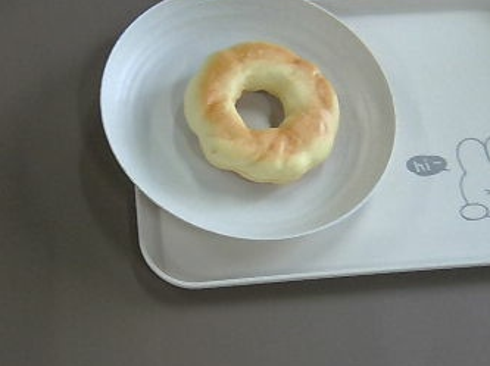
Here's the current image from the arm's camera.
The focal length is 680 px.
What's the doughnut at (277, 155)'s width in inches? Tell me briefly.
Somewhere near 4.1 inches.
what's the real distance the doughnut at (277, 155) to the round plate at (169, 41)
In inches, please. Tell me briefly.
4.9 inches
